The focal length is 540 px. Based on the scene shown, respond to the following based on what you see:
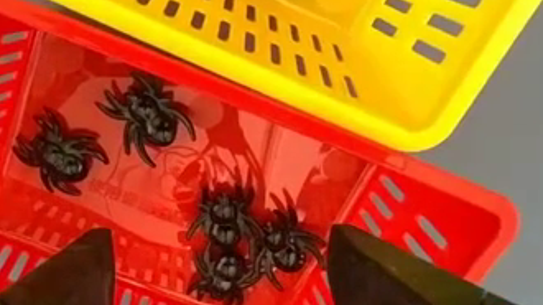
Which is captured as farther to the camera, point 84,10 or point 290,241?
point 290,241

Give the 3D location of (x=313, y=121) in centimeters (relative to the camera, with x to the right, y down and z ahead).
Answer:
(0.9, -0.7, 13.0)

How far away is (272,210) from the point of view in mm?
199

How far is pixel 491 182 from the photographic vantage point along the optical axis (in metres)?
0.20

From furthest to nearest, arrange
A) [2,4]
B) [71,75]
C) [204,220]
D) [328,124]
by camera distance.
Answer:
1. [204,220]
2. [71,75]
3. [328,124]
4. [2,4]

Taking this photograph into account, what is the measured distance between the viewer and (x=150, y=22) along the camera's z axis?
0.382 ft

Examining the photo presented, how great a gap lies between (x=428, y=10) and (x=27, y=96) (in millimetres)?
126

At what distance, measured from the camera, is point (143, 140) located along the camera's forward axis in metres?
0.18

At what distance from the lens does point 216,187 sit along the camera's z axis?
19.3 cm

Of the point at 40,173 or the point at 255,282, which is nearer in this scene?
the point at 40,173

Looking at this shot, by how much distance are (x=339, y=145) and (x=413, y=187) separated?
0.167 feet

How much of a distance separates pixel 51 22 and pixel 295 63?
0.196ft

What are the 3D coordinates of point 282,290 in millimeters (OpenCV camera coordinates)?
(4, 54, 212)

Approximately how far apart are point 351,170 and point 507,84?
0.06m

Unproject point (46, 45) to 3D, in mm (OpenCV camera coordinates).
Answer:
(-73, -35, 167)

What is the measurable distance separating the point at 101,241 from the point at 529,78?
0.15 m

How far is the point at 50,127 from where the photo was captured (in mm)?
175

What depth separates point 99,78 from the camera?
6.85 inches

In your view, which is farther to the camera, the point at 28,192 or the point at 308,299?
the point at 308,299

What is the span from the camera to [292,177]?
19.5 cm

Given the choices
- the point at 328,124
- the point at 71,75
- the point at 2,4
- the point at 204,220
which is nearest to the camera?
the point at 2,4

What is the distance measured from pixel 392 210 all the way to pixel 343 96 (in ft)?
0.21

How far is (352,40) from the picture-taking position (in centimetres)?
17.2
